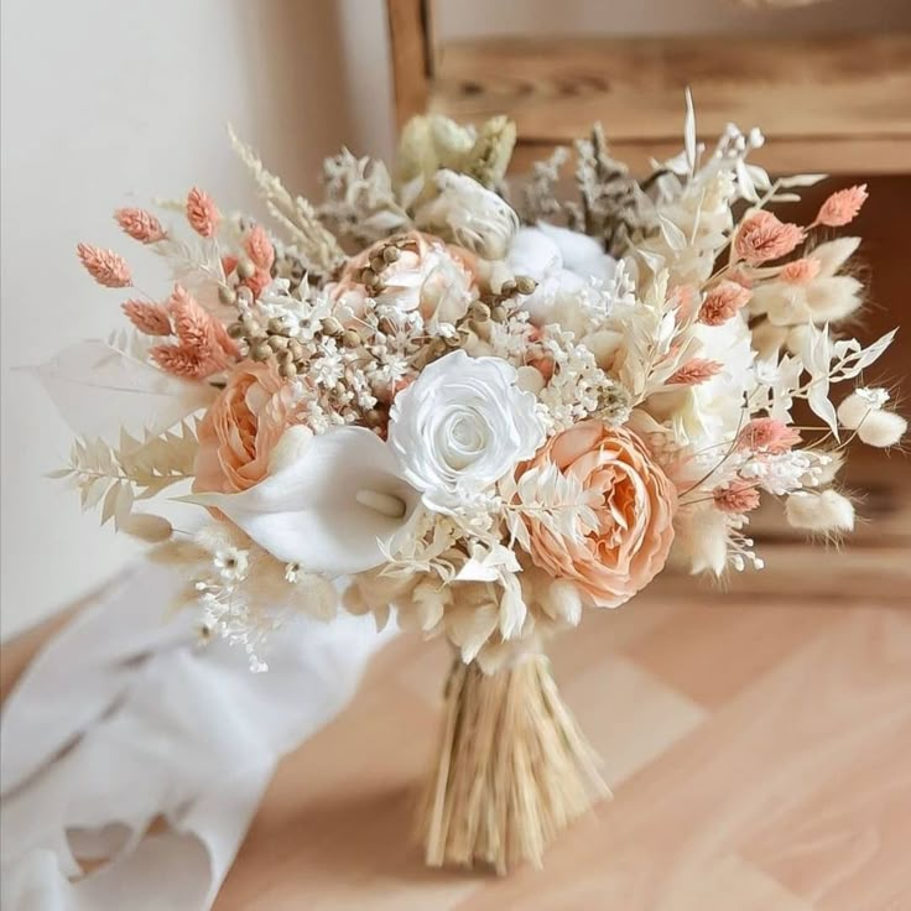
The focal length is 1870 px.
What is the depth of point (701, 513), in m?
0.730
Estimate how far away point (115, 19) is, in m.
0.909
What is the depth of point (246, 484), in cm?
69.9
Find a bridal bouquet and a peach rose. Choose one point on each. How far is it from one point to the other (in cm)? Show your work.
Bridal bouquet: pixel (478, 414), depth ~ 67.4 cm
Peach rose: pixel (614, 508), depth ~ 70.6 cm
Gap in the image plane ~ 6.2 cm
Depth gap = 70.6 - 67.4 = 3.2 cm
Straight-line distance = sqrt(gap in the image plane**2 + depth gap**2) = sqrt(6.2**2 + 3.2**2) = 7.0 cm
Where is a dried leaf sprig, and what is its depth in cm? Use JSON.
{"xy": [293, 214], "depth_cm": 79.7}
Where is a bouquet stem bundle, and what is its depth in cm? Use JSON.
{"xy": [506, 768], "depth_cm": 83.7}
